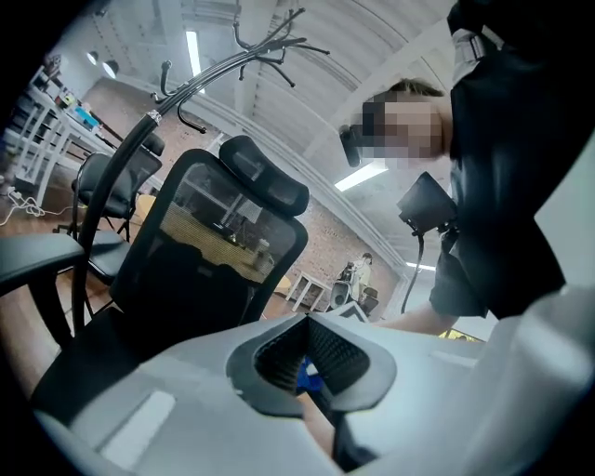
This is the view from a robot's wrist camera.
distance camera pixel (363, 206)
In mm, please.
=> About 3110 mm
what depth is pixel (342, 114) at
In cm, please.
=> About 143.6 cm
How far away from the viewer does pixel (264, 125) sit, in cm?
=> About 249.2 cm
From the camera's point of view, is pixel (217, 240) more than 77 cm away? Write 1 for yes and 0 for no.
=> 0
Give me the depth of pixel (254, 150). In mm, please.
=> About 432 mm
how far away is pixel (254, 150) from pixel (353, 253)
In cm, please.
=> About 375.9 cm
